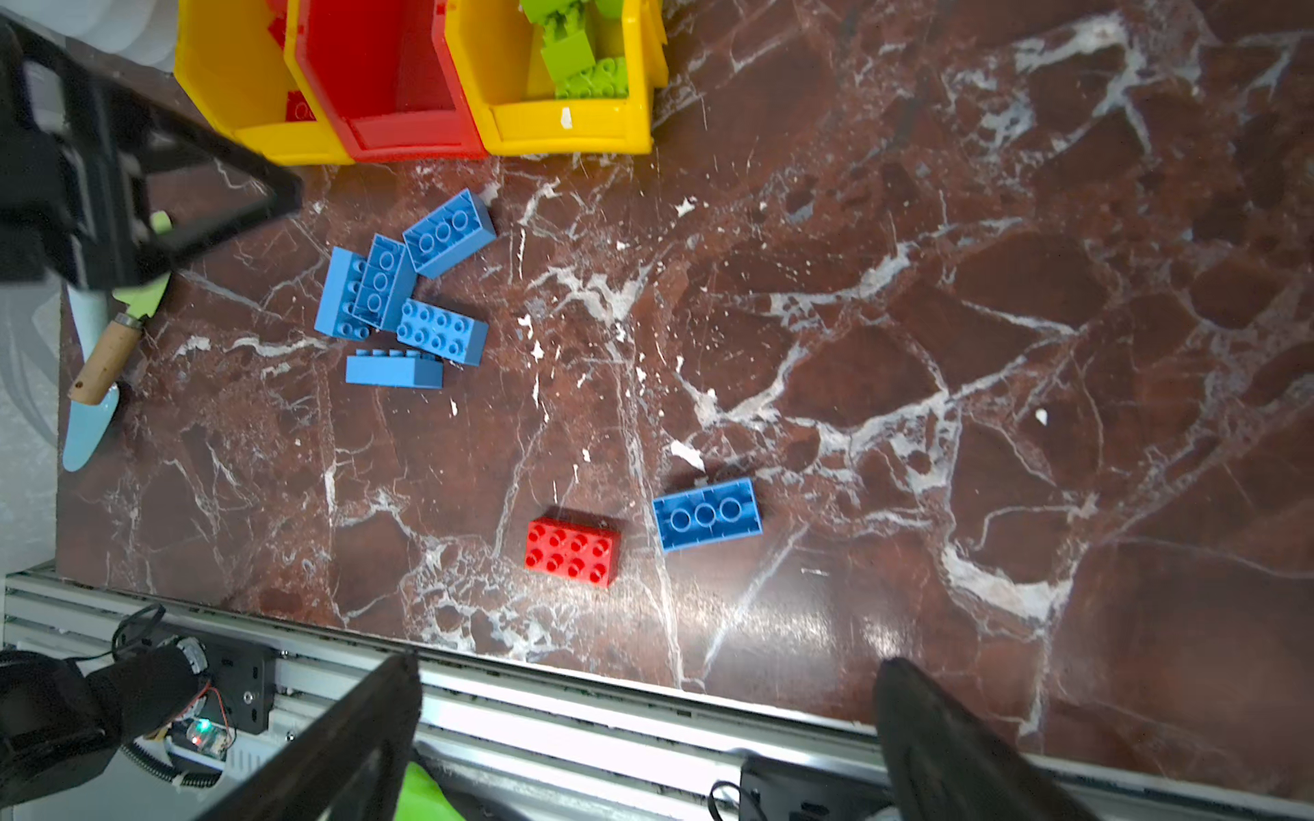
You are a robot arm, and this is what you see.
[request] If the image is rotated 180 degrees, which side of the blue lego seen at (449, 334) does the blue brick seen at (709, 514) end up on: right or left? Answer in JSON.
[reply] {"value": "left"}
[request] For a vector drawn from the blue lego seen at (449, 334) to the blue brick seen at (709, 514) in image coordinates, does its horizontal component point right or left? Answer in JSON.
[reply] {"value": "right"}
